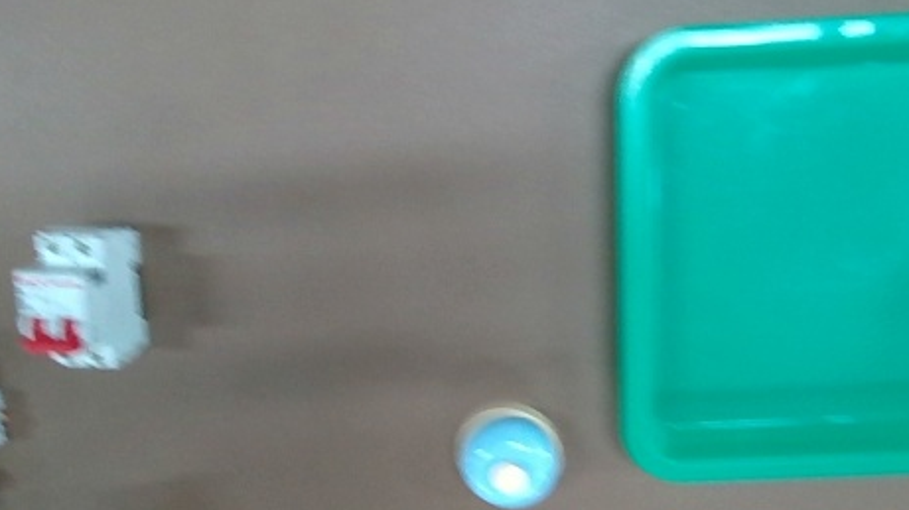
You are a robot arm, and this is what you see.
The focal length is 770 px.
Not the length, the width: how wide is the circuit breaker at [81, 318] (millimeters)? About 68 mm
